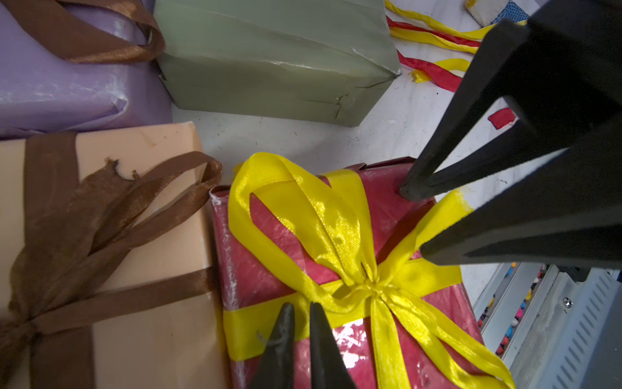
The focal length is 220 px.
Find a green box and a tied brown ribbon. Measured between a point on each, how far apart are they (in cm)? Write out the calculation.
Green box: pixel (301, 60), depth ≈ 15.0 cm
Tied brown ribbon: pixel (83, 234), depth ≈ 9.6 cm
Difference in the image plane ≈ 13.9 cm
Depth difference = 15.0 - 9.6 = 5.4 cm
Total distance = √(difference in the image plane² + depth difference²) = √(13.9² + 5.4²) = 14.9 cm
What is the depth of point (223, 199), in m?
0.109
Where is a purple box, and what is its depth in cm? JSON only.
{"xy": [57, 95], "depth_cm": 10.1}
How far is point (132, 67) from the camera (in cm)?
11.5
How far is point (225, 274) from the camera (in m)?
0.102
